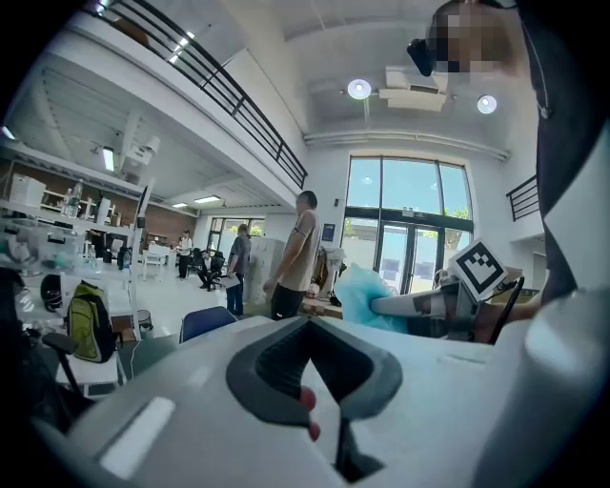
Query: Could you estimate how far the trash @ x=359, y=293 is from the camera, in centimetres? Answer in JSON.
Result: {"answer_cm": 21.5}
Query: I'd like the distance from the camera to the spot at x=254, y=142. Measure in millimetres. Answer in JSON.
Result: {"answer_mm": 1784}
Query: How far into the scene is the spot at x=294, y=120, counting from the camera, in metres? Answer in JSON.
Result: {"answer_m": 3.130}
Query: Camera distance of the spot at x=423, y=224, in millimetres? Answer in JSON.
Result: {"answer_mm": 2847}
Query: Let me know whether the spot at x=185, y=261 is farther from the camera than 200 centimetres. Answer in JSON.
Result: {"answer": true}
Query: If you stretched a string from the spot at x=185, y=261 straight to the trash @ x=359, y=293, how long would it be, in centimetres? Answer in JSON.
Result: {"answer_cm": 541.4}
